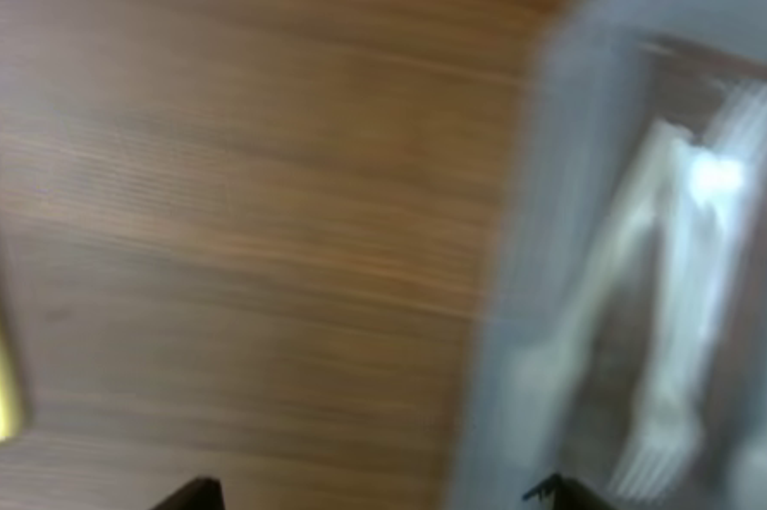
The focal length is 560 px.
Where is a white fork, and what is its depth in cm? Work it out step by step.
Pixel: (752, 131)
Edges: (634, 499), (760, 85)
Apparent size = sqrt((760 - 634)^2 + (499 - 85)^2) = 433 px
True size: about 20.7 cm
Depth = focal length * true size / apparent size = 560 * 20.7 / 433 = 26.8 cm
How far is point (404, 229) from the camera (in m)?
0.250
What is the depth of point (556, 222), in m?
0.257
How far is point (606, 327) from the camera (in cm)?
26.4
